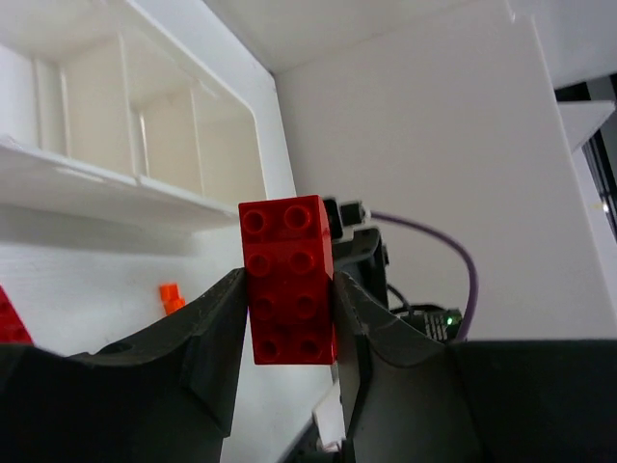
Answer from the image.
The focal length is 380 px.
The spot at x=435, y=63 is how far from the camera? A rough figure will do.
790 mm
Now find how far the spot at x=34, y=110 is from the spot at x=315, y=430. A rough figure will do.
588 mm
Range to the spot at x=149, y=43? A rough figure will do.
302 mm
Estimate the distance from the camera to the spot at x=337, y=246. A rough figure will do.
321 mm
